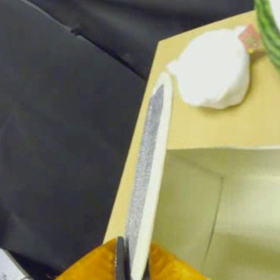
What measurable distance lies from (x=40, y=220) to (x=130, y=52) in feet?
2.620

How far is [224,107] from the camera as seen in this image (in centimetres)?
50.0

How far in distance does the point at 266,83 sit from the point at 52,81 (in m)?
0.698

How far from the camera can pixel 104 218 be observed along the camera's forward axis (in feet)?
3.582

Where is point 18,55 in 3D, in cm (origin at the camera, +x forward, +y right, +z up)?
(82.0, -40.8, 31.6)

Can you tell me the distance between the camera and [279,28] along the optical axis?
333 millimetres

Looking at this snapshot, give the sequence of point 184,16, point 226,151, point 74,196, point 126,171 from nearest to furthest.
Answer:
1. point 226,151
2. point 126,171
3. point 184,16
4. point 74,196

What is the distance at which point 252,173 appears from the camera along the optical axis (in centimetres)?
38.9

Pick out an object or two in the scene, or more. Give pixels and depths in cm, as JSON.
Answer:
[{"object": "storage box", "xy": [263, 218], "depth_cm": 37.0}]

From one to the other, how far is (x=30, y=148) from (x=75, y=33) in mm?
496

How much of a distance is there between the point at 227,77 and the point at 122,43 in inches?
24.41

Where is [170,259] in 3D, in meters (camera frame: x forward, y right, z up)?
(0.123, 0.015, -0.067)

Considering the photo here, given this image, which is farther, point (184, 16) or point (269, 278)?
point (184, 16)

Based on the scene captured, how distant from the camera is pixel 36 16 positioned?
81.9 centimetres

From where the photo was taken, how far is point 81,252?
1054mm

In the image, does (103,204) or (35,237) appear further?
(103,204)

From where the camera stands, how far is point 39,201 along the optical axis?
940mm

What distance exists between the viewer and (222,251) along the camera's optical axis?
395 millimetres
